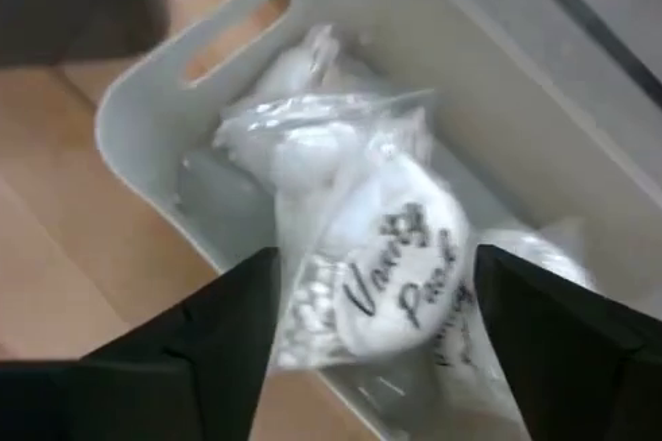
### How far sideways must you move the gripper to be aligned with the pale tray @ (174, 105)?
7.6 centimeters left

### Say how far the tool tip is from the white crinkly packet @ (375, 273).
4.5 centimeters

### In the camera's picture, would you move the gripper up or down to point at the pale tray @ (174, 105)?
up

### What distance along the pointing axis separates the jaws from the pale tray @ (174, 105)?
7.4 centimeters

